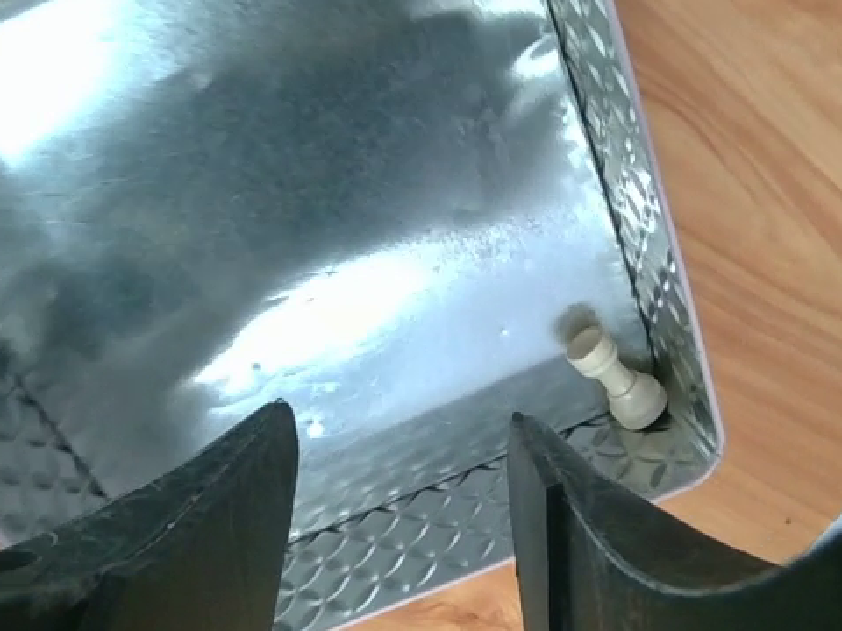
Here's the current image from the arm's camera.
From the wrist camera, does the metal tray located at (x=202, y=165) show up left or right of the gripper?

Left

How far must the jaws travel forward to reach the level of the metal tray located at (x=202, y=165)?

Approximately 7.5 centimeters

